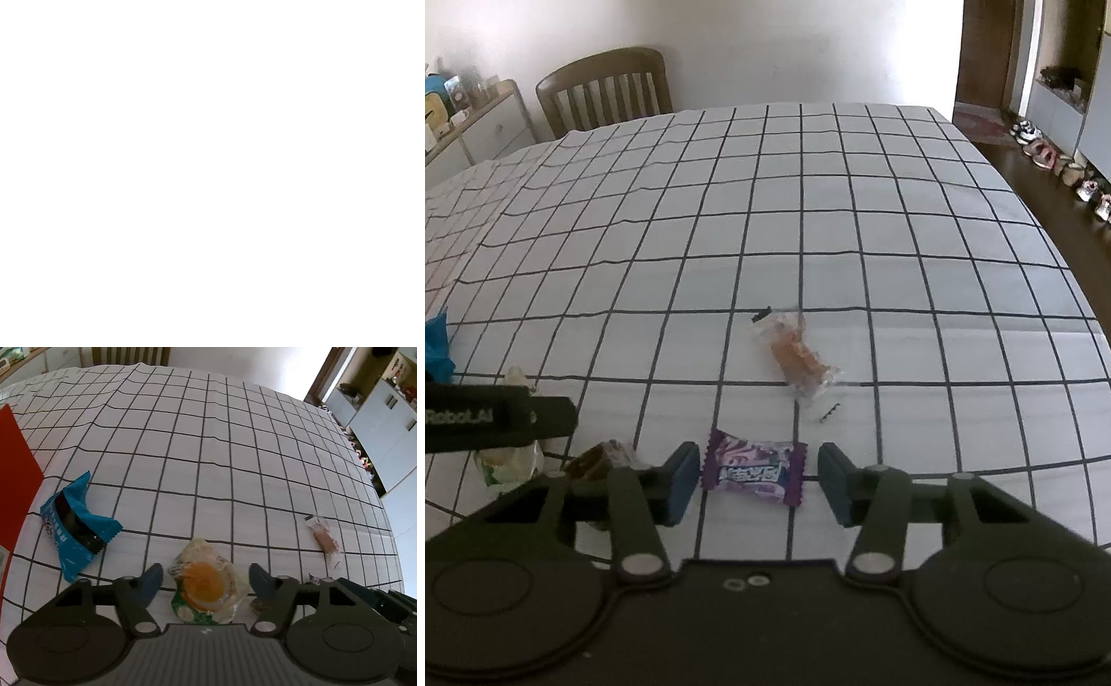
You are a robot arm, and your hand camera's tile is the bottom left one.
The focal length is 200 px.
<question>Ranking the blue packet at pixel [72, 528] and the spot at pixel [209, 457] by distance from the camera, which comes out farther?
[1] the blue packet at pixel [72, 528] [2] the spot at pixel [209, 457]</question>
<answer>[2] the spot at pixel [209, 457]</answer>
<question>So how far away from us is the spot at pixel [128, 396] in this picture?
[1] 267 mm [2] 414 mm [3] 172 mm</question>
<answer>[1] 267 mm</answer>
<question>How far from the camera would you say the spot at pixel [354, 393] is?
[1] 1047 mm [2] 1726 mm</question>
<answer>[2] 1726 mm</answer>
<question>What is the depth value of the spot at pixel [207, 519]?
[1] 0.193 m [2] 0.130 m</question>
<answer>[1] 0.193 m</answer>
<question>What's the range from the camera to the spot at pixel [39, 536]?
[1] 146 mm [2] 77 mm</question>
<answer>[1] 146 mm</answer>
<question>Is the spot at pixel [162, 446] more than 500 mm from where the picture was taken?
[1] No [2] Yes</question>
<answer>[1] No</answer>
